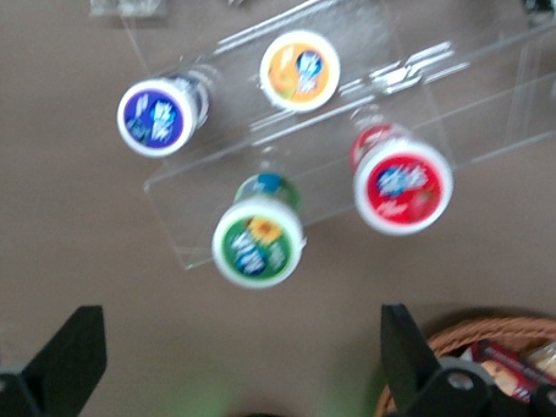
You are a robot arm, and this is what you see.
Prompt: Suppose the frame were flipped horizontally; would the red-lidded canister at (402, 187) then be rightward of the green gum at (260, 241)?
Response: no

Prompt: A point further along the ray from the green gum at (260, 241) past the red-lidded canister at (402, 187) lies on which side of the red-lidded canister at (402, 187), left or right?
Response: right

